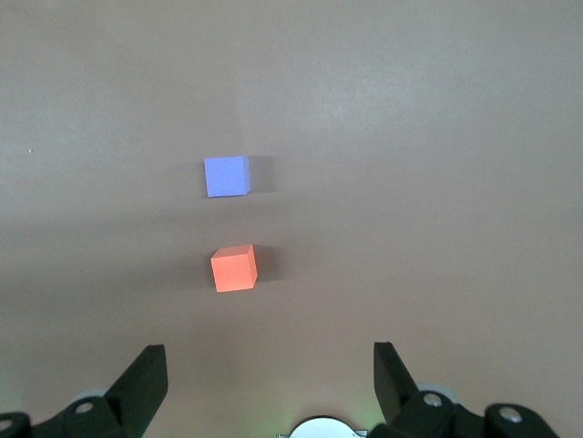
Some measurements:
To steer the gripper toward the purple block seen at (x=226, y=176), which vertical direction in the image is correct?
up
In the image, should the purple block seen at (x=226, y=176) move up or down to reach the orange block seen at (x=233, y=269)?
down
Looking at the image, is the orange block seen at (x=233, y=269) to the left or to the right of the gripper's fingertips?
left
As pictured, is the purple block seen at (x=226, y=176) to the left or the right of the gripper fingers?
left
